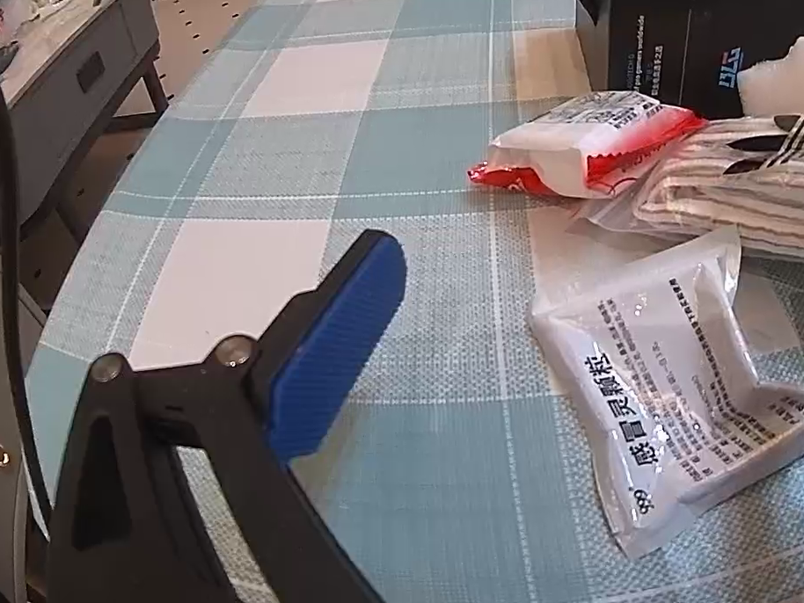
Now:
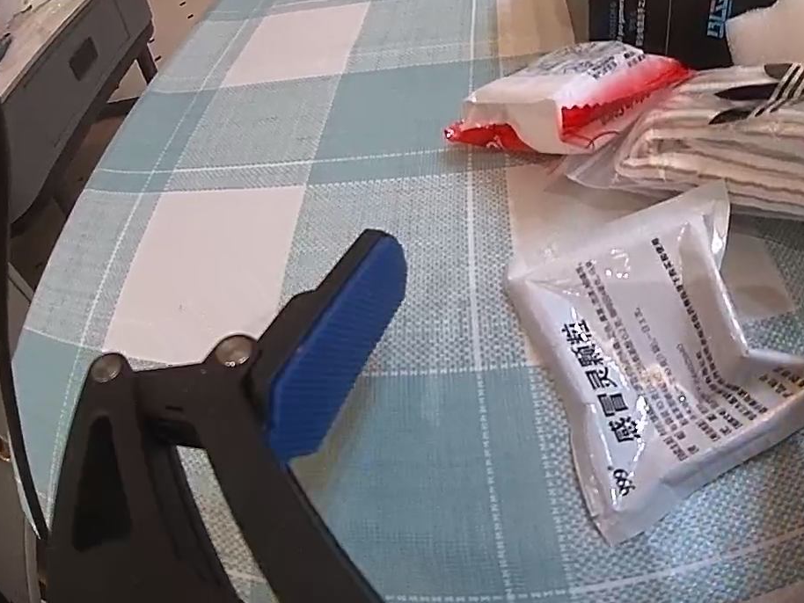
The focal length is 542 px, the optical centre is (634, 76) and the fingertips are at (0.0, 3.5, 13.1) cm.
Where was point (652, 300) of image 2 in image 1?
[669, 336]
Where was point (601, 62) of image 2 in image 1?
[621, 113]
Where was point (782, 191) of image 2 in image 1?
[790, 235]
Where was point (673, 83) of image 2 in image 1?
[687, 132]
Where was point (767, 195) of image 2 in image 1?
[776, 239]
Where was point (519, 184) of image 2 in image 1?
[540, 225]
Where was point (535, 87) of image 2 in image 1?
[559, 135]
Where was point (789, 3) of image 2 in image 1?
[798, 59]
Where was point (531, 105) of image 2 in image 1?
[556, 152]
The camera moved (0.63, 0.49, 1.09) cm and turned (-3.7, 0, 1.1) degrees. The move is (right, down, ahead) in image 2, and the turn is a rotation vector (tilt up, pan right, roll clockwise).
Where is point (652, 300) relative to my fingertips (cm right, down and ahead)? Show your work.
Match in image 1: (669, 336)
Lens distortion: too large to triangulate
Depth ≈ 12.9 cm
Right of the camera ≈ 0.5 cm
Down from the camera ≈ 5.7 cm
Offset = (right, down, depth) - fingertips = (0.5, 5.7, 12.9) - (0.0, 3.5, 13.1) = (0.5, 2.2, -0.2) cm
Between the fingers? no
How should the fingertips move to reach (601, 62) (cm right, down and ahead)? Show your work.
Match in image 1: (621, 113)
Lens distortion: small
With the camera's turn undone = (621, 113) rotated by (3.7, 0, -1.1) degrees = (621, 78)
Disparity in x = 621 - 601 = 20 px
Pixels from centre = 621 - 634 = -13 px
Depth = (focal length · move right - pixels from centre · move ahead) / disparity = (542 · 0.63 - (-13) · 1.09) / 20 = (341.46 - (-14.17)) / 20 = 355.63 / 20 = 17.8 cm
Right of the camera = (x - centre x) · depth / focal length = (601 - 634) · 17.8 / 542 = -1.1 cm
Down from the camera = (y - centre y) · depth / focal length = (62 - 76) · 17.8 / 542 = -0.5 cm
Offset = (right, down, depth) - fingertips = (-1.1, -0.5, 17.8) - (0.0, 3.5, 13.1) = (-1.1, -4.0, 4.7) cm
Between the fingers? no
